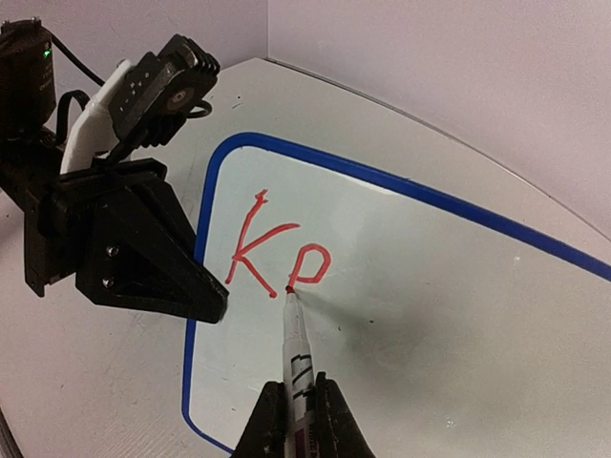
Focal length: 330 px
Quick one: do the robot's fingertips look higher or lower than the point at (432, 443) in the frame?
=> higher
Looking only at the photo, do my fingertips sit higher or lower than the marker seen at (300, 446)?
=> higher
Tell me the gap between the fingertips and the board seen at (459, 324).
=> 7 centimetres
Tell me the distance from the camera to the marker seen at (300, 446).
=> 7 centimetres
